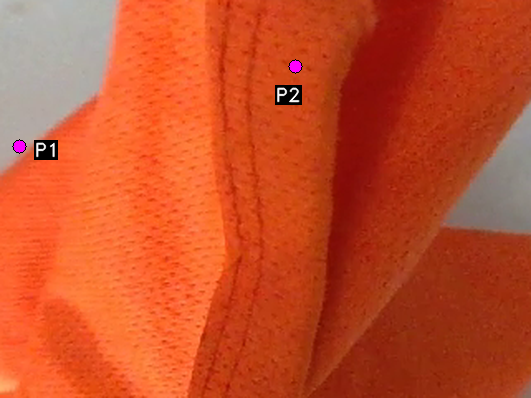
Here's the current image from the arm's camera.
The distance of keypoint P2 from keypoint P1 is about 19.6cm.
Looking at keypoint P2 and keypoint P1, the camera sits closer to keypoint P2.
